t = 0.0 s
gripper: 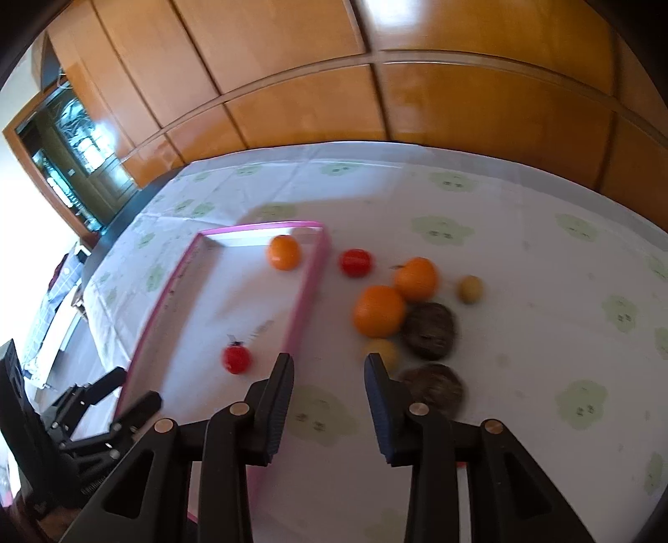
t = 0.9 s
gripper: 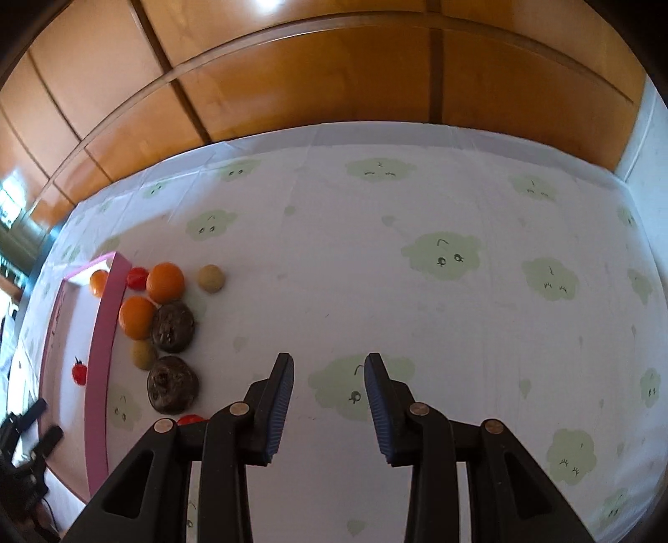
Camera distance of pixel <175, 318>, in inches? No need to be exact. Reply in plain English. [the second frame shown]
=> The distance between the lens and pixel <175, 318> is 7 inches.
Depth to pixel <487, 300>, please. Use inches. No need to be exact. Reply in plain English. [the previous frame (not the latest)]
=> The camera is separated from pixel <487, 300> by 8 inches.
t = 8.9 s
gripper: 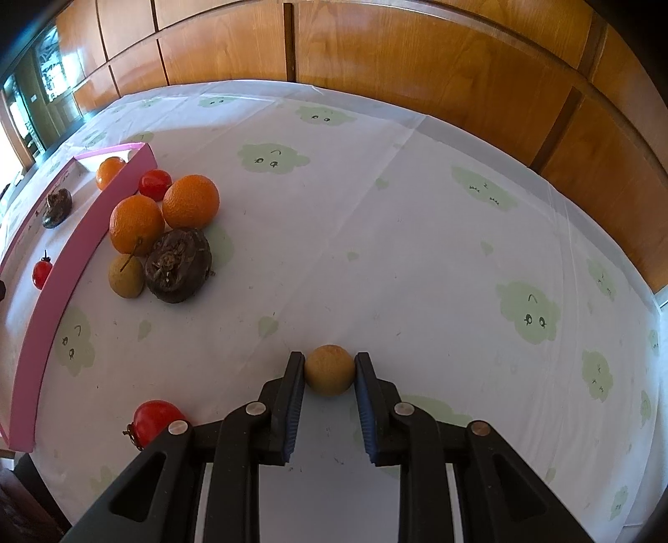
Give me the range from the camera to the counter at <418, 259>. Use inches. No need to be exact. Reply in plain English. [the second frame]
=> The picture puts the counter at <418, 259> at a depth of 7 inches.
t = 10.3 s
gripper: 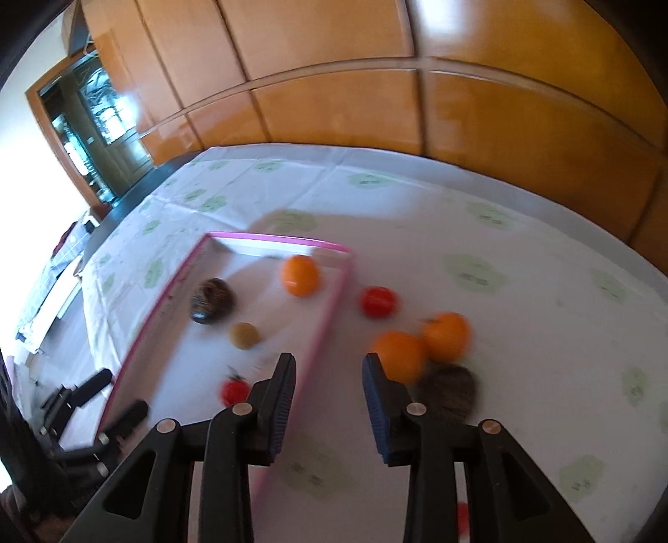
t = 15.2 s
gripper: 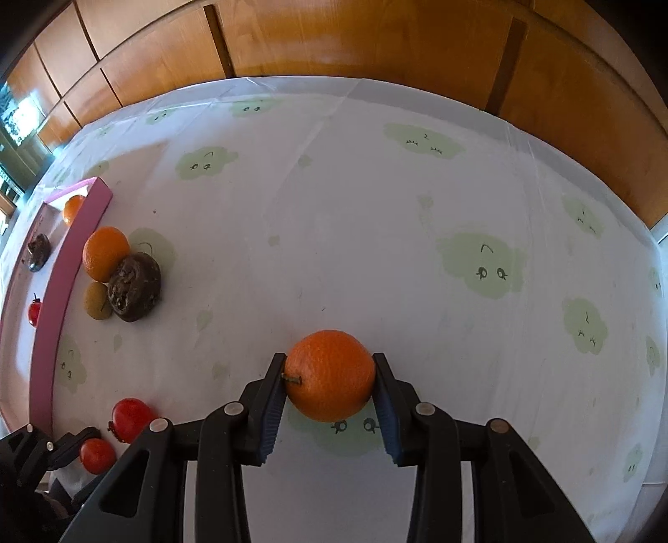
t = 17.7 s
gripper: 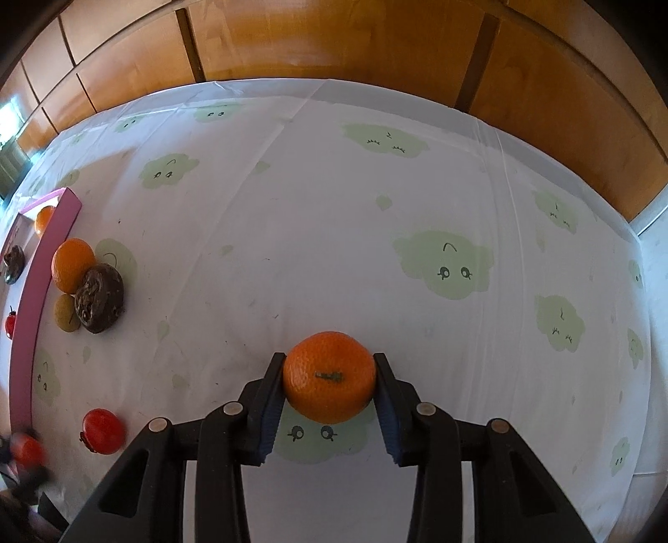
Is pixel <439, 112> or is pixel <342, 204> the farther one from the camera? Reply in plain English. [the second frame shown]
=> Ranking pixel <439, 112> and pixel <342, 204> by depth, the farther comes out as pixel <439, 112>.
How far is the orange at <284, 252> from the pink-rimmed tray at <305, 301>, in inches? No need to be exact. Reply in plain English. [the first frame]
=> The distance separating the orange at <284, 252> and the pink-rimmed tray at <305, 301> is roughly 2 inches.
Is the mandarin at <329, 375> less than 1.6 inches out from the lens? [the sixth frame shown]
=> no
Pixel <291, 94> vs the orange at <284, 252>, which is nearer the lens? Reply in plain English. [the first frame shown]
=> Of pixel <291, 94> and the orange at <284, 252>, nearest the camera position is the orange at <284, 252>.
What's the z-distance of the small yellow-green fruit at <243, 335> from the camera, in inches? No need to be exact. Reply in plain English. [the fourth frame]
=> Relative to the camera, the small yellow-green fruit at <243, 335> sits at a depth of 8 inches.
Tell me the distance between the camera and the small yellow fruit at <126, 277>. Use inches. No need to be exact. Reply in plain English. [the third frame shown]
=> Looking through the camera, the small yellow fruit at <126, 277> is about 5 inches away.
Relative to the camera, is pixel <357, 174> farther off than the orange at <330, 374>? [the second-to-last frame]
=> yes
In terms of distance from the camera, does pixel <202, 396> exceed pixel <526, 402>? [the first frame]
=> yes
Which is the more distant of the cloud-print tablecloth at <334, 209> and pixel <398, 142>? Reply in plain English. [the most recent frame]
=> Comparing how far the cloud-print tablecloth at <334, 209> and pixel <398, 142> are from the camera, the farther is pixel <398, 142>.
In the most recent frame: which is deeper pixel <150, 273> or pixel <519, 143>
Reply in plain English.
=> Of pixel <150, 273> and pixel <519, 143>, the more remote from the camera is pixel <519, 143>.
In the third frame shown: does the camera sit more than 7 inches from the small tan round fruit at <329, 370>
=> no
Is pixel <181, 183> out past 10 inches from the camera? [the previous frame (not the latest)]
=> no
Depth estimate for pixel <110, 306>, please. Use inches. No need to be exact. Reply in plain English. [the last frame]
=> From the look of it, pixel <110, 306> is 5 inches from the camera.
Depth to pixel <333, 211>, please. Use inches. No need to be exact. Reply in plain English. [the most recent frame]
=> The picture puts pixel <333, 211> at a depth of 6 inches.
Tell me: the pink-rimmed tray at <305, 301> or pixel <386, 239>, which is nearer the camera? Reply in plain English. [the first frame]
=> Looking at the pink-rimmed tray at <305, 301> and pixel <386, 239>, the camera sits closer to the pink-rimmed tray at <305, 301>.
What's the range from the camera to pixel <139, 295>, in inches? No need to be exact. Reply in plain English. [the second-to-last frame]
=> The distance between the lens and pixel <139, 295> is 5 inches.
